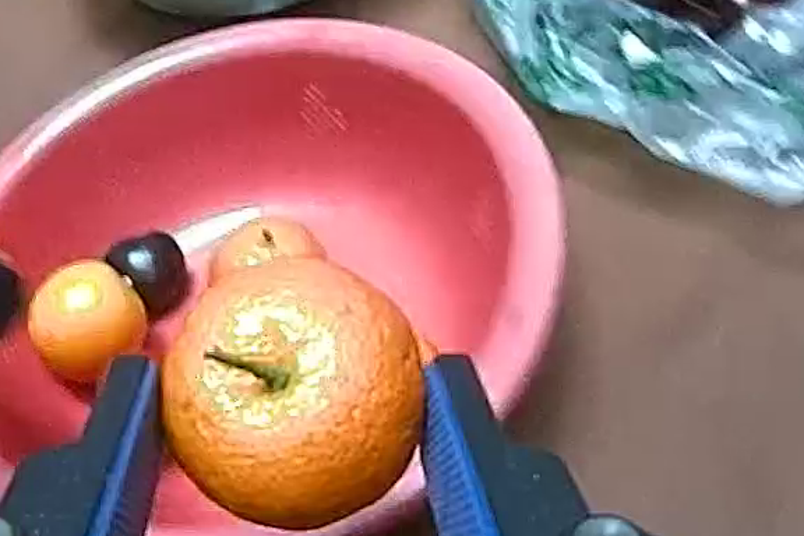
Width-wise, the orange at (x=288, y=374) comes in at 1.4 inches.
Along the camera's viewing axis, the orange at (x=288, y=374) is 4.2 inches out.
